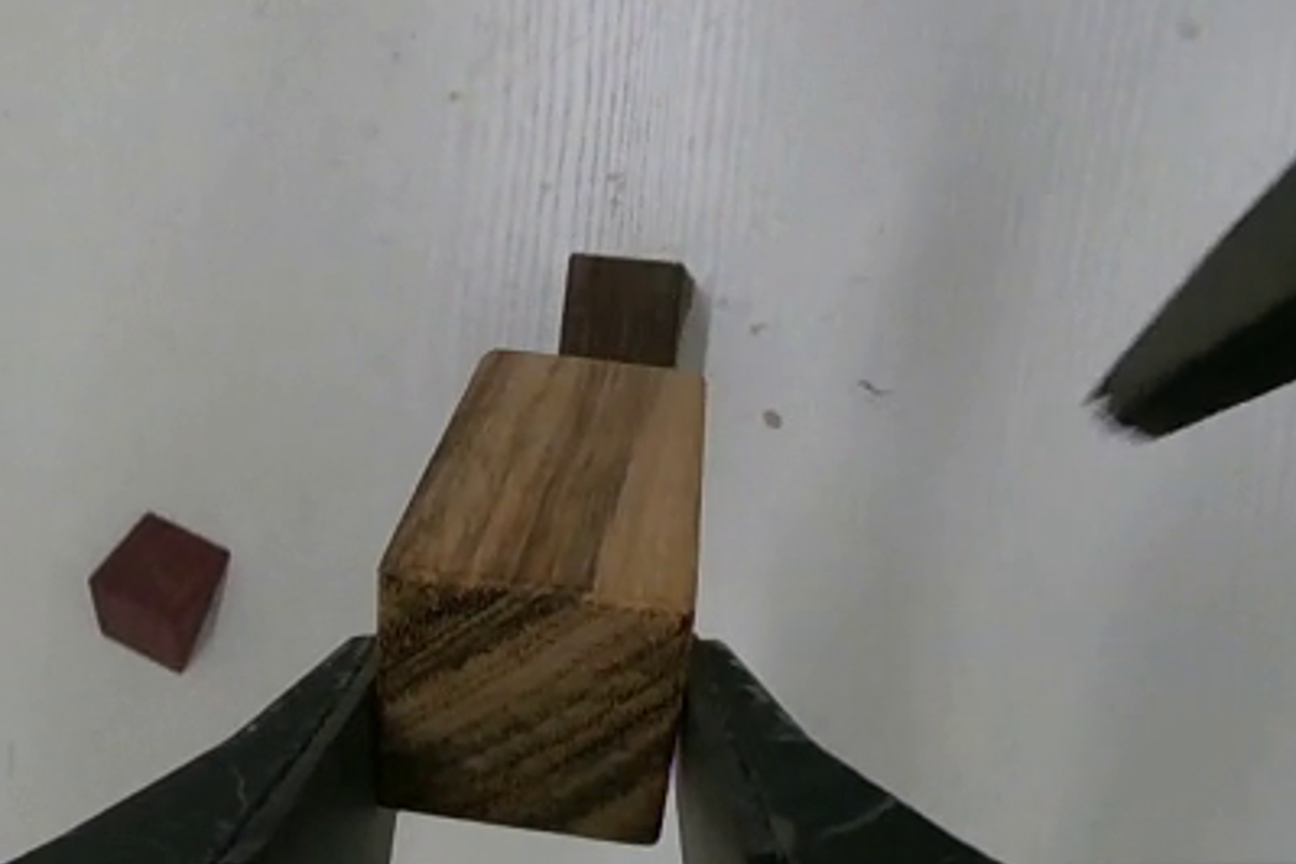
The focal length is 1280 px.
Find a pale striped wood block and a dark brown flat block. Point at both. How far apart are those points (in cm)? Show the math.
Pale striped wood block: pixel (547, 566), depth: about 12.4 cm
Dark brown flat block: pixel (628, 306), depth: about 32.1 cm
Offset in the image plane: about 6.1 cm
Depth offset = 32.1 - 12.4 = 19.7 cm
Straight-line distance = sqrt(offset in the image plane^2 + depth offset^2) = sqrt(6.1^2 + 19.7^2) = 20.6 cm
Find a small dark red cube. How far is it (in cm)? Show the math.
Pixel: (157, 589)
Edges: (126, 648), (187, 526)
Size in the image = sqrt((187 - 126)^2 + (648 - 526)^2) = 136 px
Physical size: about 4.0 cm
Distance = focal length * physical size / size in the image = 1280 * 4.0 / 136 = 37.6 cm
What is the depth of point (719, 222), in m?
0.343
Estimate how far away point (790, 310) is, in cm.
34.2
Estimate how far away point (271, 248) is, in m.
0.365
